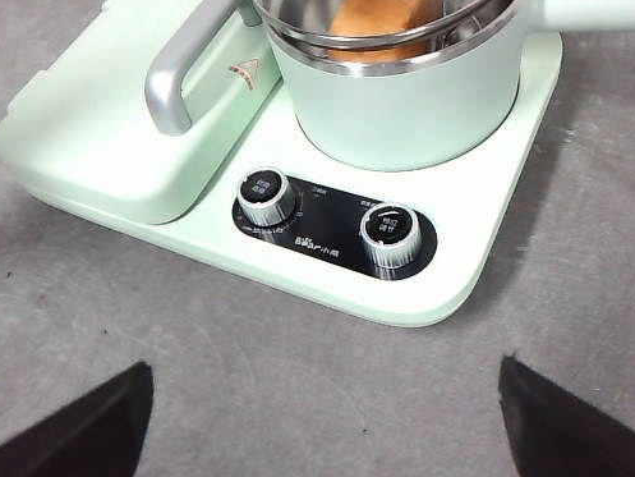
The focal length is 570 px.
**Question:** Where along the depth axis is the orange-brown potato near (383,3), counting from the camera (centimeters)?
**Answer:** 32.1 cm

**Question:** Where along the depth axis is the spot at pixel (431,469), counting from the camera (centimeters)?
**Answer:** 31.7 cm

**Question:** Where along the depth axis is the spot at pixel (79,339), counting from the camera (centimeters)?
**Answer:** 41.2 cm

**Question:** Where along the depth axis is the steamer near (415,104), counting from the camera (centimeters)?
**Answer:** 31.6 cm

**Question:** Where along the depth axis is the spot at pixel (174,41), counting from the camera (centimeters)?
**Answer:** 36.8 cm

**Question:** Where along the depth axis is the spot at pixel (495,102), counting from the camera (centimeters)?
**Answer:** 34.3 cm

